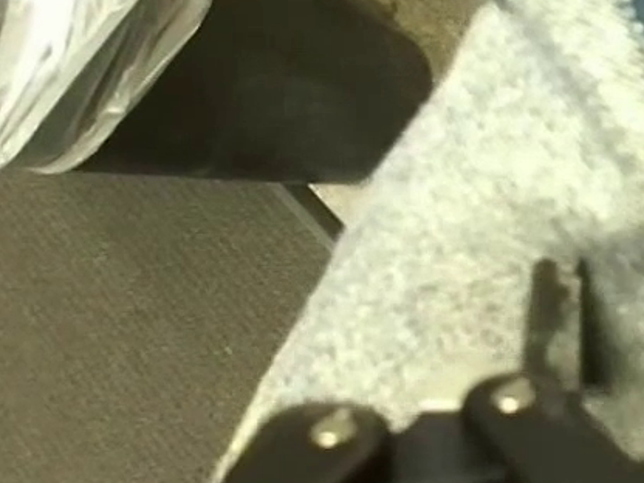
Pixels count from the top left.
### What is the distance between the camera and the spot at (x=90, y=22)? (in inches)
33.2

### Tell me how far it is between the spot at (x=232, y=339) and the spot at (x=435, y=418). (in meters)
1.256

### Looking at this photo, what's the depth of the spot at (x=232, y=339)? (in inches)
54.2

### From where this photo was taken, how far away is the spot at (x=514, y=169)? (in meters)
0.153

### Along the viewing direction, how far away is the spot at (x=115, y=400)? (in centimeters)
146.1

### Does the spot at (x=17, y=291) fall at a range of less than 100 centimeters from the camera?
Nope.

